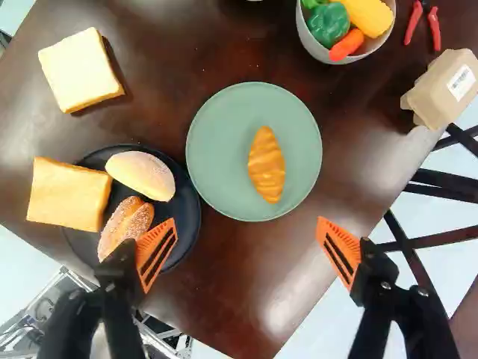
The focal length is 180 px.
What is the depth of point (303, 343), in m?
1.229
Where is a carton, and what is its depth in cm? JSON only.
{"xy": [437, 88], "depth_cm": 28.6}
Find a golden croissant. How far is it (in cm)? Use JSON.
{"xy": [267, 164], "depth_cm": 31.7}
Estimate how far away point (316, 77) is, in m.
0.341
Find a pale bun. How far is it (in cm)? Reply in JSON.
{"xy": [143, 176], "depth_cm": 28.3}
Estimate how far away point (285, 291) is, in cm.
38.6
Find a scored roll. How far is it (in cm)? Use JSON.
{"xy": [122, 226], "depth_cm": 28.8}
